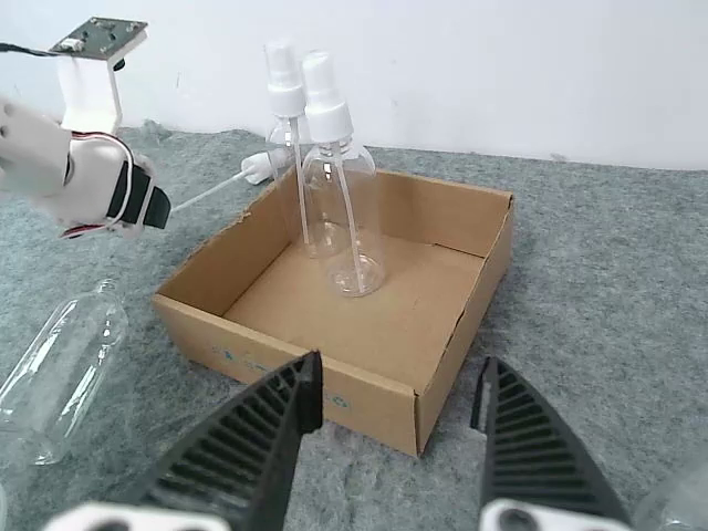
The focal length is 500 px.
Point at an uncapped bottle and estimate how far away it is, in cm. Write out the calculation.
Position in the image: (61, 360)
Edge pixels: (11, 462), (106, 278)
Span in the image = √((106 - 11)² + (462 - 278)²) = 207 px
Physical span ≈ 17.0 cm
Distance from the camera = focal length · physical span / span in the image = 500 · 17.0 / 207 = 41.1 cm
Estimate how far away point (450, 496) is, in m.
0.276
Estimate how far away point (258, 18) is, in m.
0.542
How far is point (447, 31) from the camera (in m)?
0.492
